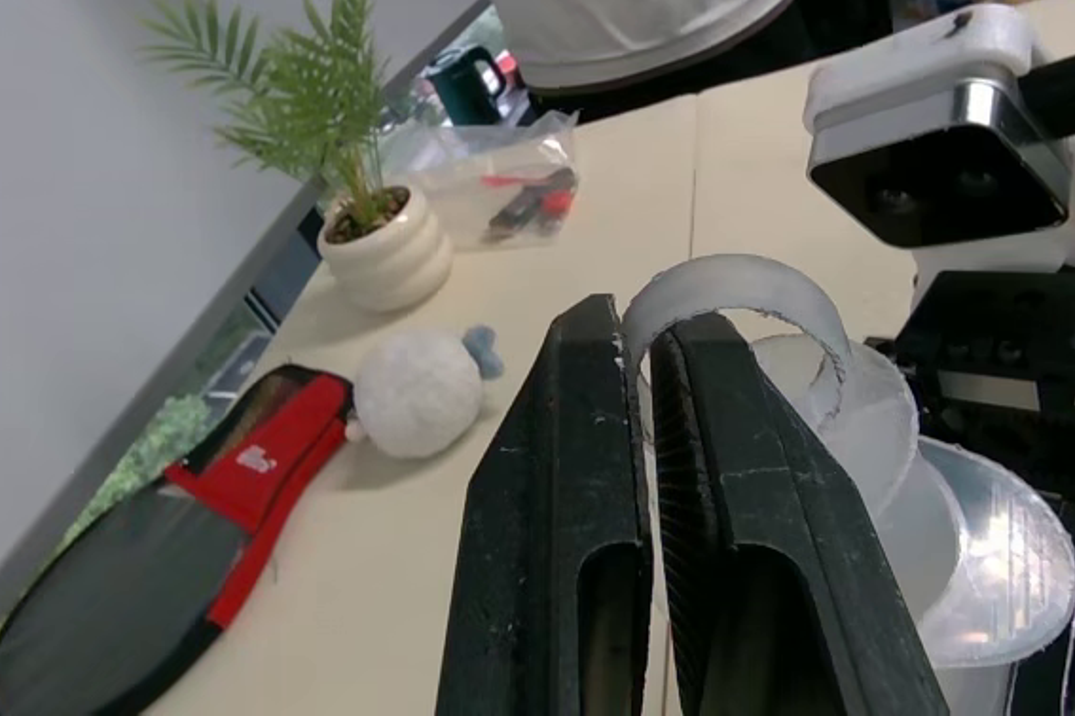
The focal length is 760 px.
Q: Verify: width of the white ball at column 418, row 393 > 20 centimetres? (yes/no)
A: No
